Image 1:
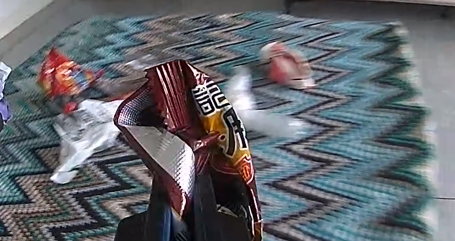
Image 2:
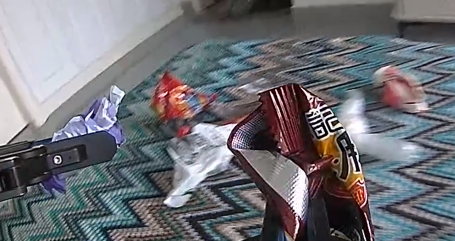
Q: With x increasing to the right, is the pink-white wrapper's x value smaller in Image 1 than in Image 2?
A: yes
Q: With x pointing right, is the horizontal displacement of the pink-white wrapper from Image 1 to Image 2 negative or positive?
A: positive
